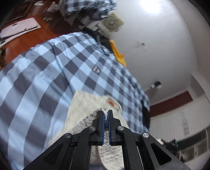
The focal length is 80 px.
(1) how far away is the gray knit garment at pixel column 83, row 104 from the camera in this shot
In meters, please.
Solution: 0.374 meters
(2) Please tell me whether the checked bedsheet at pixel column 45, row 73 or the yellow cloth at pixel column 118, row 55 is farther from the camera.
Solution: the yellow cloth
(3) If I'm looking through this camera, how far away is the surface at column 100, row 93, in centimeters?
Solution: 52.0 centimeters
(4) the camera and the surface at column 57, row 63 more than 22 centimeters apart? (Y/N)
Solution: Y
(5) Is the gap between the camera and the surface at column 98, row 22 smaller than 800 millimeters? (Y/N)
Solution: N
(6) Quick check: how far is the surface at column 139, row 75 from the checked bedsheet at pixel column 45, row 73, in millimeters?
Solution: 2410 millimeters
